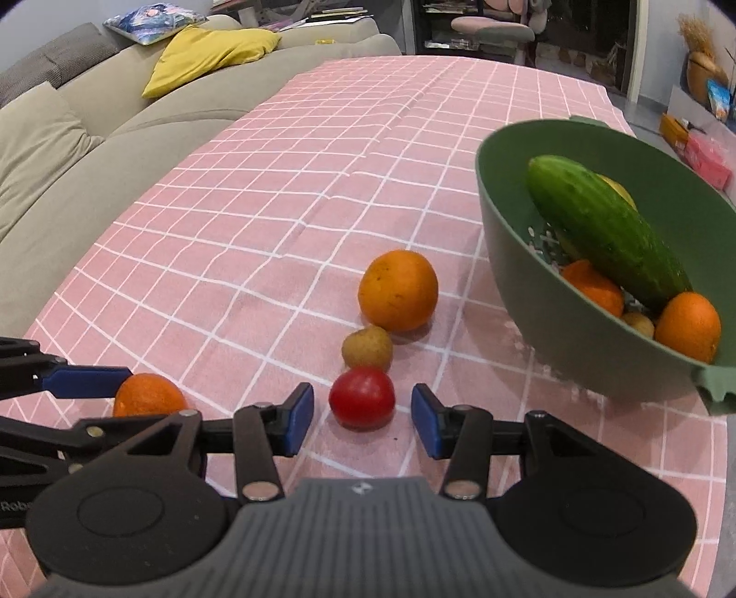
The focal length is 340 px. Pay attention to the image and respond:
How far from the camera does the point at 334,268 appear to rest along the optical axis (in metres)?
0.231

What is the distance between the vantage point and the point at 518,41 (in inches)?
52.91

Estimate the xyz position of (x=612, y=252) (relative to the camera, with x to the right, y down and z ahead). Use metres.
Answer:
(0.115, -0.028, 0.128)

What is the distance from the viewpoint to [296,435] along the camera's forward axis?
10.4cm

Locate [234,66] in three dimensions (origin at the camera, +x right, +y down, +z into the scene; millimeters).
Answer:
(-413, -781, 832)

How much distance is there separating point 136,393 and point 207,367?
0.182 ft

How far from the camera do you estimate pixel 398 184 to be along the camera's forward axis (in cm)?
28.6

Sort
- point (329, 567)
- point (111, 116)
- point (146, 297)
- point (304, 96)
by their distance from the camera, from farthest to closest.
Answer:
1. point (111, 116)
2. point (304, 96)
3. point (146, 297)
4. point (329, 567)

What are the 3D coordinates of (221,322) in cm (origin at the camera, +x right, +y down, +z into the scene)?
(-9.5, 0.7, 21.5)

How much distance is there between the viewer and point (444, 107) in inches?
15.76

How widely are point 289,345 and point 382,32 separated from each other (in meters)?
2.720

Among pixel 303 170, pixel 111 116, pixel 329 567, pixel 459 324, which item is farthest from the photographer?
pixel 111 116

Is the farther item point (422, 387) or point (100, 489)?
point (422, 387)

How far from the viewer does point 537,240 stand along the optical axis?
212 mm

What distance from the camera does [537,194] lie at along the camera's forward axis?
0.436ft

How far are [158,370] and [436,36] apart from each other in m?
2.787

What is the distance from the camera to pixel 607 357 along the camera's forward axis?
0.102 m

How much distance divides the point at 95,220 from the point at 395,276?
45.6cm

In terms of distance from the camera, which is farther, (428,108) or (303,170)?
(428,108)

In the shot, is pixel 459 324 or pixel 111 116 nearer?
pixel 459 324

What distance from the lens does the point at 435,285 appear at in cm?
17.5

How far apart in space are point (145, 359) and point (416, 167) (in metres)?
0.280

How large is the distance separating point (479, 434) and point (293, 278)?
176 millimetres
